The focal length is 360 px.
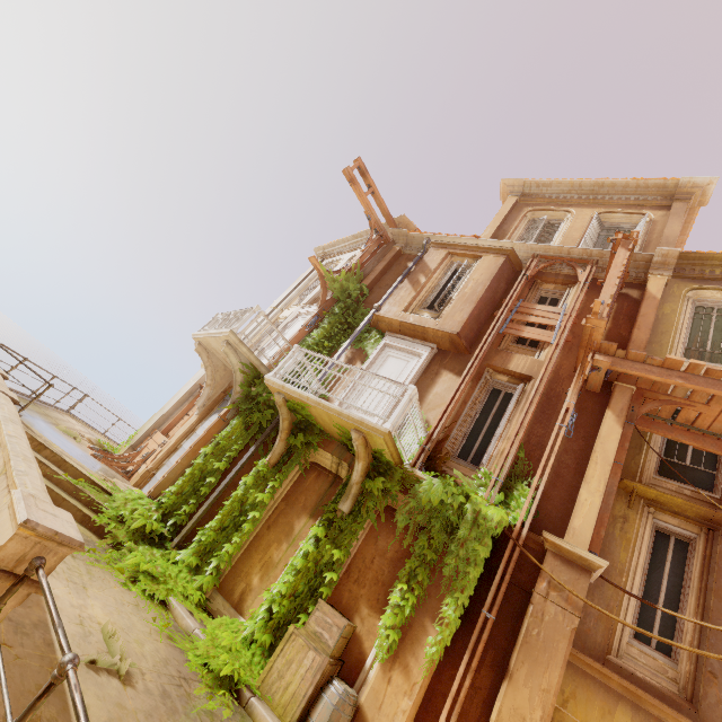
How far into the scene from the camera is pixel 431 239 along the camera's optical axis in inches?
510

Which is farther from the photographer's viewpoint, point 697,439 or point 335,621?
point 697,439

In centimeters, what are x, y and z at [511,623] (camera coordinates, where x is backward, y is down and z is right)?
(-599, 435, 250)

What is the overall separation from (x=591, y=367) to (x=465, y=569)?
492 cm

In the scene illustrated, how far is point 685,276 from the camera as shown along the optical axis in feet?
38.4

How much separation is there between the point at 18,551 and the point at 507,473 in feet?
24.3

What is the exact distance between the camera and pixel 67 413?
49.4 ft

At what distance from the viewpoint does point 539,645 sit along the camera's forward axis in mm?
5473

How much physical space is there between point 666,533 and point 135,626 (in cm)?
1024

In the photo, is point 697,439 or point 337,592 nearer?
point 337,592

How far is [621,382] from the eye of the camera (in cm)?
790

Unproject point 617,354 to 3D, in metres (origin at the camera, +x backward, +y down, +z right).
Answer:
(-7.71, -0.13, 5.48)

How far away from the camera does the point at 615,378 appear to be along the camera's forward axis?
8.20 m

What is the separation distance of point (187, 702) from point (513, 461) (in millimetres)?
6666

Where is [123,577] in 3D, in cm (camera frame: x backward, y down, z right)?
(-640, 383, -421)

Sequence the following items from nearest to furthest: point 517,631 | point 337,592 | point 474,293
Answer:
point 517,631 < point 337,592 < point 474,293

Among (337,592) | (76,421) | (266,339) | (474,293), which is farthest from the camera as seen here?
(76,421)

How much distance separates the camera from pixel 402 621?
19.9 ft

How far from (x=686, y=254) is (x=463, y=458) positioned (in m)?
10.4

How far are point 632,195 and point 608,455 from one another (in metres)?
9.98

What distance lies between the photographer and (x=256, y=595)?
7.37 m

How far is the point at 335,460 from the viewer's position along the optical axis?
340 inches
